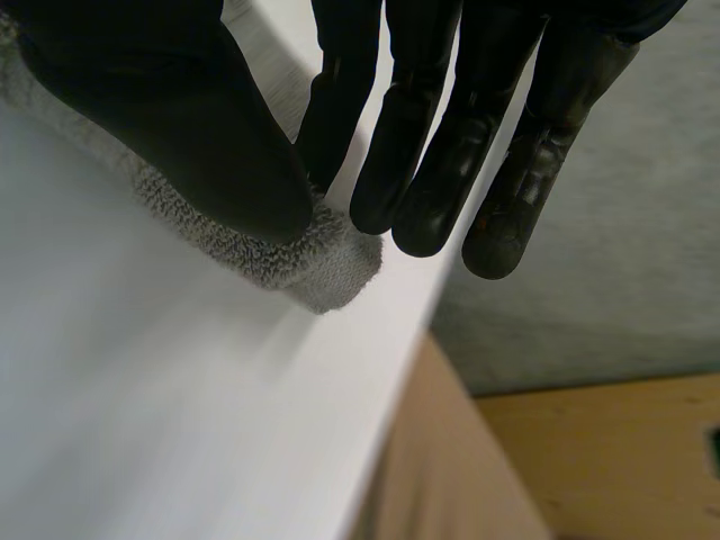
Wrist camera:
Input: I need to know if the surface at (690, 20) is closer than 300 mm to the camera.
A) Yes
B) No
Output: B
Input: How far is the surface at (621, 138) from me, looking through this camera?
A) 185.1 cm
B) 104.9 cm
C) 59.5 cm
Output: C
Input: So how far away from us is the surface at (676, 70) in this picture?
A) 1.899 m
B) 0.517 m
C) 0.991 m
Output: B
